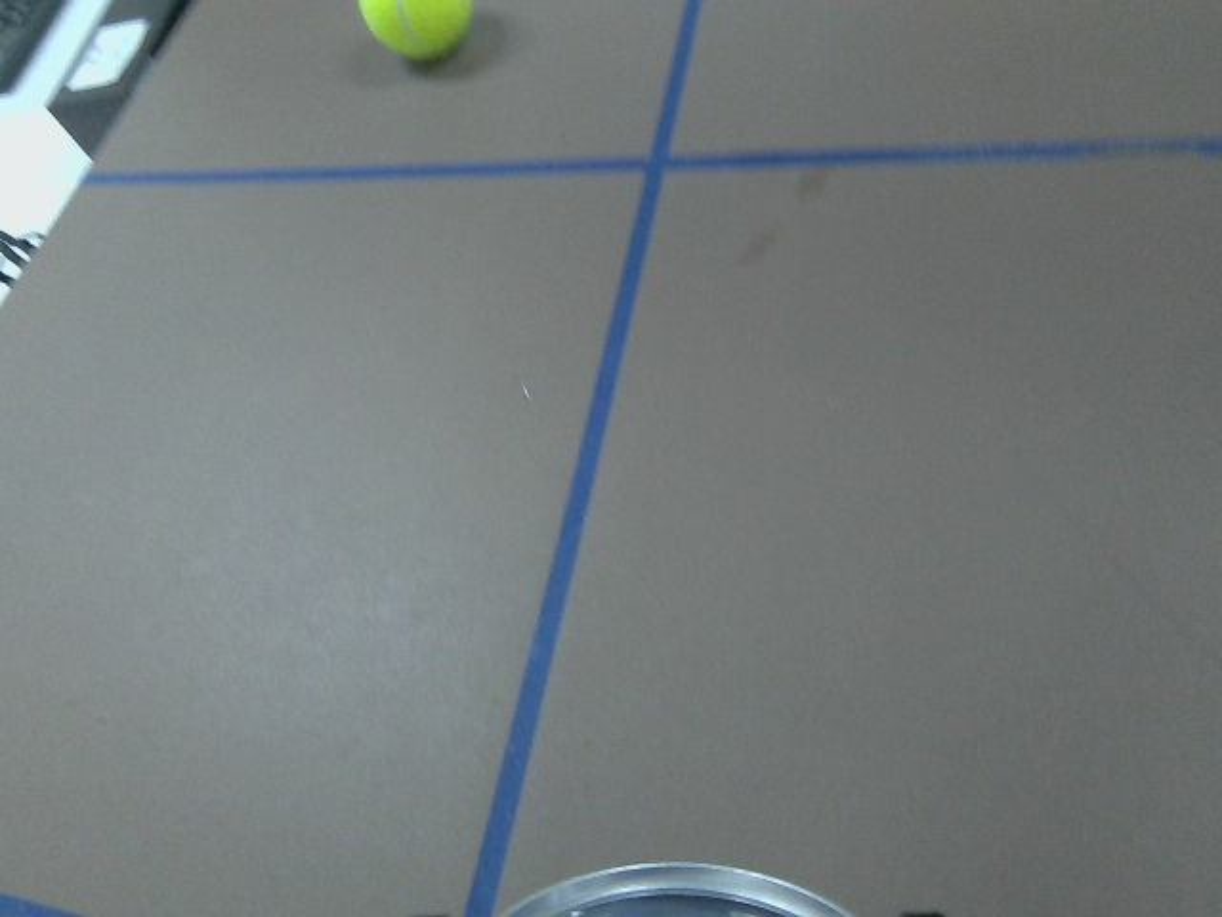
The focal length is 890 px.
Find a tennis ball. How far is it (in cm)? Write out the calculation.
Location: (422, 29)
Edge pixels: (371, 30), (466, 30)
Apparent span = 466 - 371 = 95 px
Physical span ≈ 6.1 cm
Depth = focal length · physical span / apparent span = 890 · 6.1 / 95 = 57.1 cm
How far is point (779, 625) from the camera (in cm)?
33.9
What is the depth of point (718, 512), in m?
0.372
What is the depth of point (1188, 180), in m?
0.416
